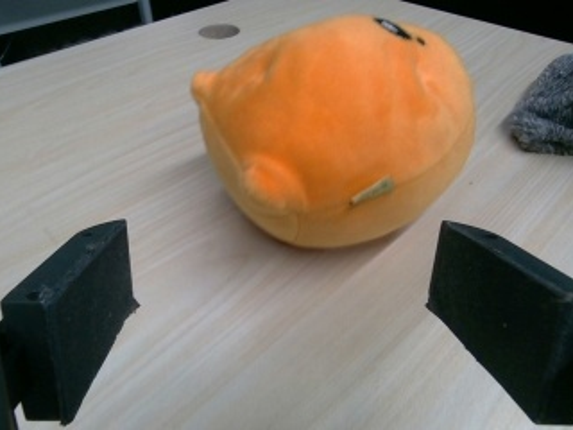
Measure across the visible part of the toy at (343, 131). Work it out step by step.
Physical size ≈ 10.3 cm
Edge pixels: (308, 26), (379, 237)
Apparent size = sqrt((379 - 308)^2 + (237 - 26)^2) = 223 px
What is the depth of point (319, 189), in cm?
16.7
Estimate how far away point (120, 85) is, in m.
0.373
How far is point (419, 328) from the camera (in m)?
0.187
